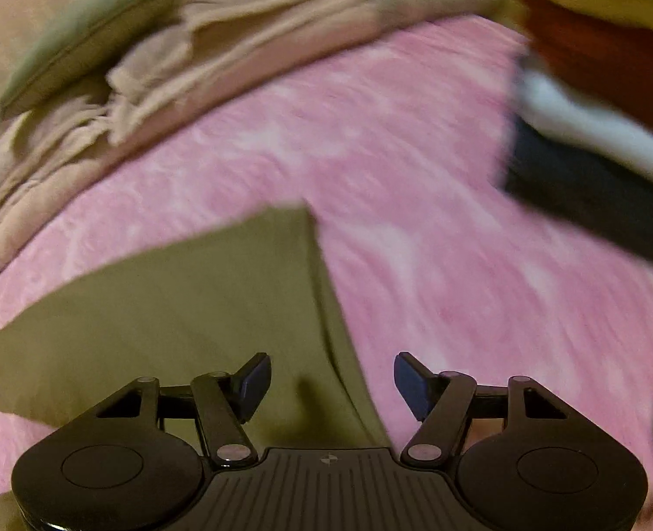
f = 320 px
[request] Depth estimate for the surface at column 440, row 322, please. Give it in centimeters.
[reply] Roughly 20.3 cm from the viewpoint.
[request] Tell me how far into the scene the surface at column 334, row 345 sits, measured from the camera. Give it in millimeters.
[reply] The surface at column 334, row 345 sits about 205 mm away.
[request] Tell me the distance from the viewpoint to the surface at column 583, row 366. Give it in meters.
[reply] It's about 0.157 m away.
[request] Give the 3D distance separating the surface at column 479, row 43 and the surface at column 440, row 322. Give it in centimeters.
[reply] About 47.6 cm apart.
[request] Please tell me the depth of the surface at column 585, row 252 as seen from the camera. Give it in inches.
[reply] Depth: 7.8 in.
